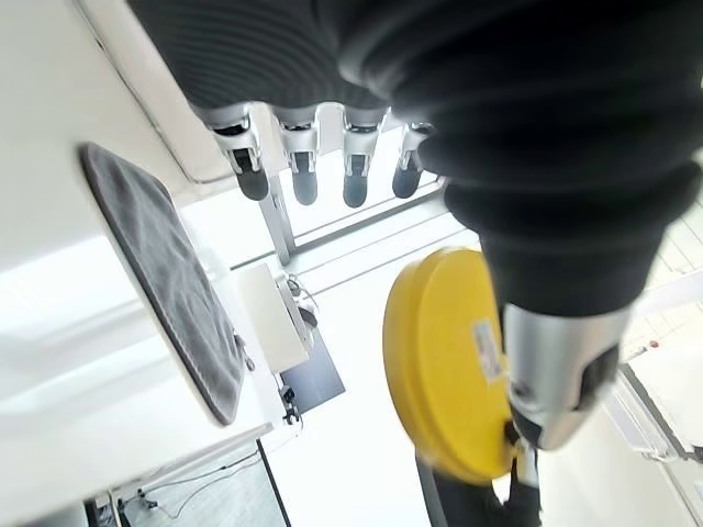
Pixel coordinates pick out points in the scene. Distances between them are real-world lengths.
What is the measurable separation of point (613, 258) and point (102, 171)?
32.7 centimetres

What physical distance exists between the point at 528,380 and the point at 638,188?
5.6 cm

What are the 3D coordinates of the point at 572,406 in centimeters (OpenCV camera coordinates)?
(5.9, 3.4, 9.3)

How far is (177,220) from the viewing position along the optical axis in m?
0.419

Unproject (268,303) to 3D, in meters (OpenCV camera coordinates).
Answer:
(-0.233, 0.060, 0.907)

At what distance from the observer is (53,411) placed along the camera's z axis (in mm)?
131

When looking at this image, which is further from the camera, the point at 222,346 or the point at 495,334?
the point at 222,346

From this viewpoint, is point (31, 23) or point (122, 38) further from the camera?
point (122, 38)

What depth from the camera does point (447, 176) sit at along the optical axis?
6.6 centimetres

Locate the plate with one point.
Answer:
(447, 373)

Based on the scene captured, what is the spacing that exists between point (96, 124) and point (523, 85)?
382 millimetres

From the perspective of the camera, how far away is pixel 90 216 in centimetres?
22.9

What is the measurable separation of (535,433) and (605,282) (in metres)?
0.071

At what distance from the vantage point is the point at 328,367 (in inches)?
52.10

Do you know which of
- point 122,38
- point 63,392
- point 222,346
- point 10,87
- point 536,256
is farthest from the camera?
point 122,38

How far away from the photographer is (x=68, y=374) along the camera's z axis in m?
0.147

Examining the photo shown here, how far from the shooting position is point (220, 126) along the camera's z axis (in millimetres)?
118

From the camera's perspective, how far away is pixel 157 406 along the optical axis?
21.1 cm
